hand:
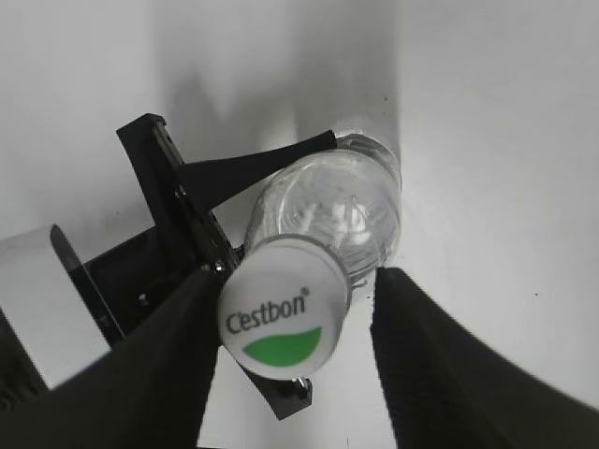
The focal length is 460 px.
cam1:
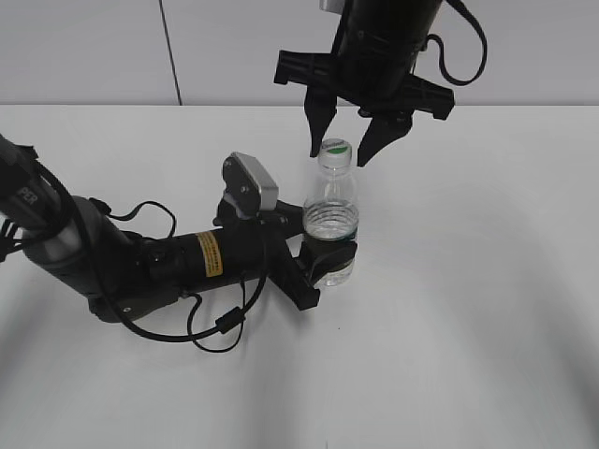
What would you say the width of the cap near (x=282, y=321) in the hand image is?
3.2 centimeters
